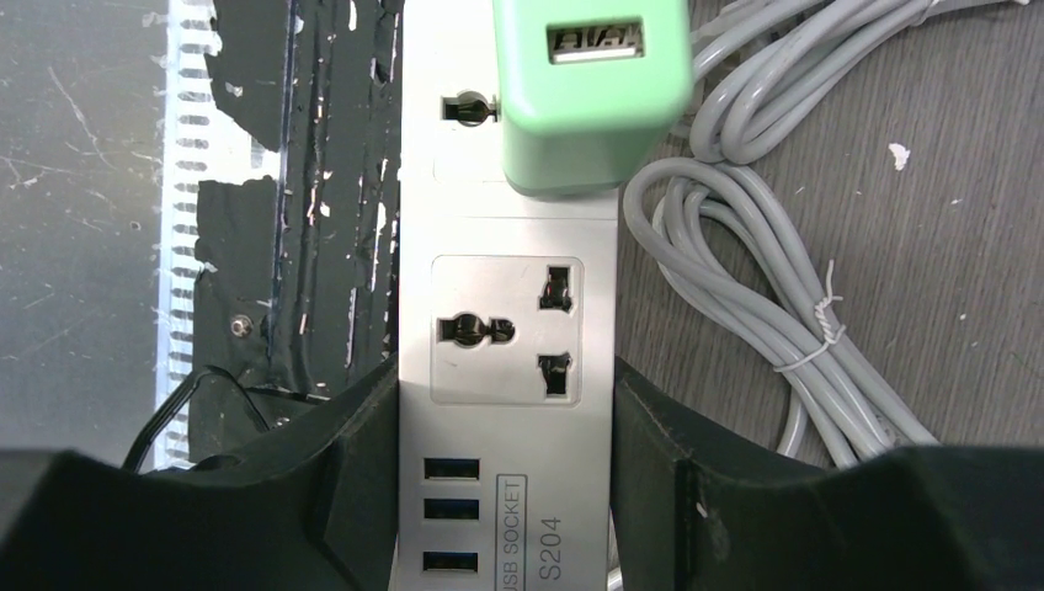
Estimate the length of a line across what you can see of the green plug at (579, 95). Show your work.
Physical size ≈ 2.5 cm
Edges: (499, 99), (692, 90)
Apparent size = sqrt((692 - 499)^2 + (99 - 90)^2) = 193 px
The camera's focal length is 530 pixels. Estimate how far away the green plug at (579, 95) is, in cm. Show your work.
Depth = focal length * physical size / apparent size = 530 * 2.5 / 193 = 6.9 cm
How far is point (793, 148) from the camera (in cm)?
21.1
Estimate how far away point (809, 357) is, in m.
0.19
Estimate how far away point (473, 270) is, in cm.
11.8
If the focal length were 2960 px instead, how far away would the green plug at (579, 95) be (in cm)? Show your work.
Depth = focal length * physical size / apparent size = 2960 * 2.5 / 193 = 38.3 cm
